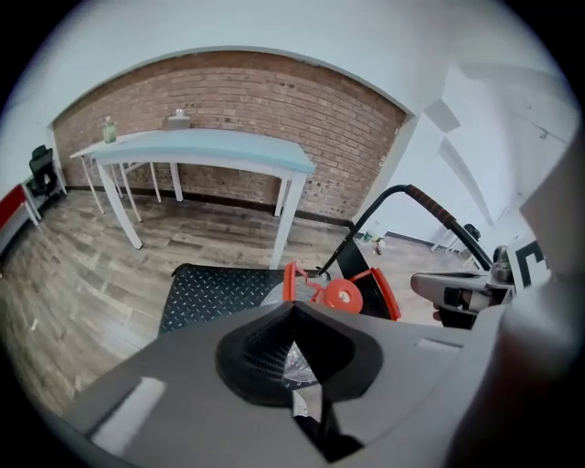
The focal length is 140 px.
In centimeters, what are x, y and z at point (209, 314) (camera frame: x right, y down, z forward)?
(-37.2, 36.6, 51.2)

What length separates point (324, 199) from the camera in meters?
1.459

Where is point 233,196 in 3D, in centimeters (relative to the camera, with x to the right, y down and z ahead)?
(-62.1, -39.5, 135.6)

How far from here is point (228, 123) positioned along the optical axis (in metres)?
0.909

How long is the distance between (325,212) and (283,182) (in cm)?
62.5

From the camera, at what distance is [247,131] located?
97.1 cm

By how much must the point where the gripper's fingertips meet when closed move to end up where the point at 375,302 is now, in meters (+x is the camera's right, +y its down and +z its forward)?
(0.274, 0.181, 0.291)

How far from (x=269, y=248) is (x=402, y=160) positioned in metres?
1.447

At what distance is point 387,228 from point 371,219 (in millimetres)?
329

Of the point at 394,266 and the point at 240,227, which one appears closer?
the point at 240,227

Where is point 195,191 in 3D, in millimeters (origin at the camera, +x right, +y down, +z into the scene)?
(-1052, -456, 1273)

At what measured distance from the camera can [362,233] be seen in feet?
4.904

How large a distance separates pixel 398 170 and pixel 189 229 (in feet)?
6.469

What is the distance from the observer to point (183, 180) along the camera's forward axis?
117.8cm

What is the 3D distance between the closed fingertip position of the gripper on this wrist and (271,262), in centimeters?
78.8

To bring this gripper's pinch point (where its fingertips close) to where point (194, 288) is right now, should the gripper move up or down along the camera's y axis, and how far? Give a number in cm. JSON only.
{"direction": "down", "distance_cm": 21.9}

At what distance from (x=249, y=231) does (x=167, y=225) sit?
2.517 feet

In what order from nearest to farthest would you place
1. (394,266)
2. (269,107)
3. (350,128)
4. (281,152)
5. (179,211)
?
(281,152)
(269,107)
(350,128)
(179,211)
(394,266)

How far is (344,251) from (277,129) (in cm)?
108.8

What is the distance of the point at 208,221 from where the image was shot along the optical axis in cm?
116.6

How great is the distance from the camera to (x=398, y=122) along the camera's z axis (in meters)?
0.907

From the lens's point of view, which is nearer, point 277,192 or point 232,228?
point 232,228

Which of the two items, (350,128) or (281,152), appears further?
(350,128)

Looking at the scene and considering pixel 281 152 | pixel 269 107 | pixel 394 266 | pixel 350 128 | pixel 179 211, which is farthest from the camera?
pixel 394 266

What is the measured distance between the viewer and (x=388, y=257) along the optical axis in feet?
4.781

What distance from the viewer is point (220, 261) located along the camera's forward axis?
3.002 feet

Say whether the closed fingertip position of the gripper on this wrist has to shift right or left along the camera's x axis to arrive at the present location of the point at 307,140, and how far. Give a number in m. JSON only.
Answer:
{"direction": "right", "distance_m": 0.121}
